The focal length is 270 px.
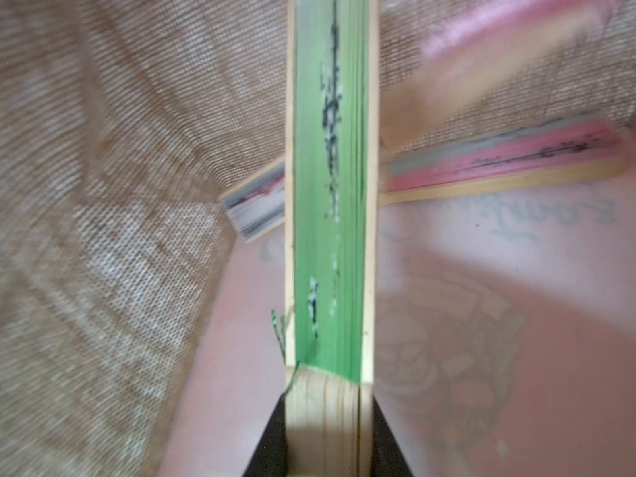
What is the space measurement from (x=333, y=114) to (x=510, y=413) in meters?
0.154

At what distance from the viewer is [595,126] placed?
0.151 meters

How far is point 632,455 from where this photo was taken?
0.109 metres

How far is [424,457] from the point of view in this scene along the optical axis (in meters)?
0.135

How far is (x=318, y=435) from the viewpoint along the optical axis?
6.7 centimetres

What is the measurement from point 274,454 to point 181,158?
6.87 inches

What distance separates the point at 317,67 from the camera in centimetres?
6.9

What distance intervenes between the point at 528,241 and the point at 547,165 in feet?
0.149

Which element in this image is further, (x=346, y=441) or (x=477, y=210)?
(x=477, y=210)

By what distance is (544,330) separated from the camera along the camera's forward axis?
13.2 centimetres

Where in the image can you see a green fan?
(330,185)

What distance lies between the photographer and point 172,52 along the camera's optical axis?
0.155 meters

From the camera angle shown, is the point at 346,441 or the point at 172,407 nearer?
the point at 346,441

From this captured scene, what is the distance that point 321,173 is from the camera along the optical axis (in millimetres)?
67

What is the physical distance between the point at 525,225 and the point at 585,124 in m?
0.066

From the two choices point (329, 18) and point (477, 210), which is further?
point (477, 210)

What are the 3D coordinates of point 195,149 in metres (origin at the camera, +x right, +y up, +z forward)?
(-0.084, 0.057, 0.192)

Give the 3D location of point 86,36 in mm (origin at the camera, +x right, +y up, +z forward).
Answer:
(-106, 86, 132)
